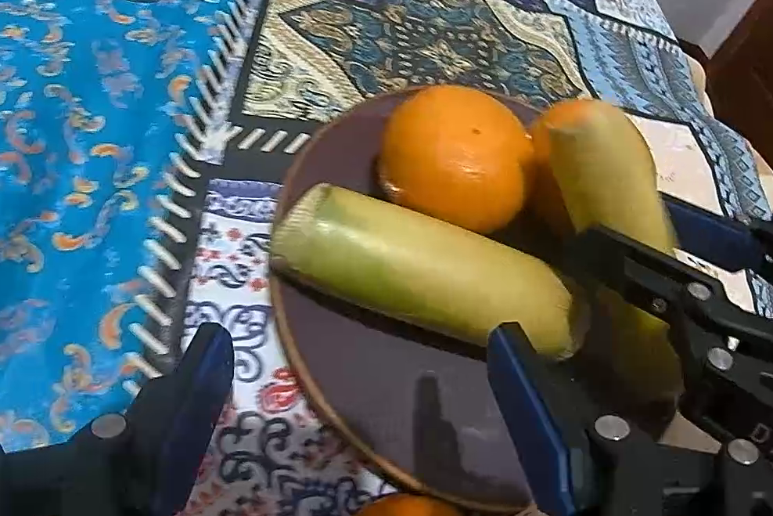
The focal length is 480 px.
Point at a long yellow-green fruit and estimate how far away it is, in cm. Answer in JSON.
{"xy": [429, 272], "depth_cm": 15.1}
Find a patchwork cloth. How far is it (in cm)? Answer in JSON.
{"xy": [7, 178], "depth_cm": 14.6}
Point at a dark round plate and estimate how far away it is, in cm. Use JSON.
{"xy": [407, 396], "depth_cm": 15.4}
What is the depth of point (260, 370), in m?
0.150
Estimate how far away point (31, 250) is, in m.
0.148
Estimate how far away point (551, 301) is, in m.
0.156
